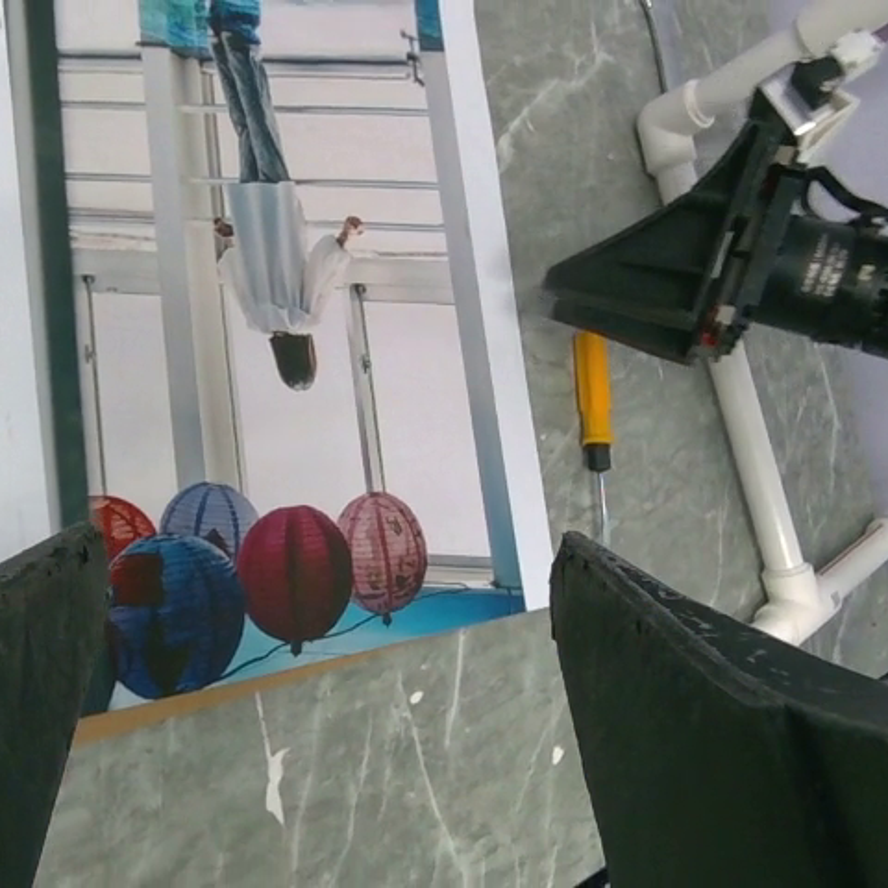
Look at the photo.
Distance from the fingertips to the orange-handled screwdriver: 37.6 cm.
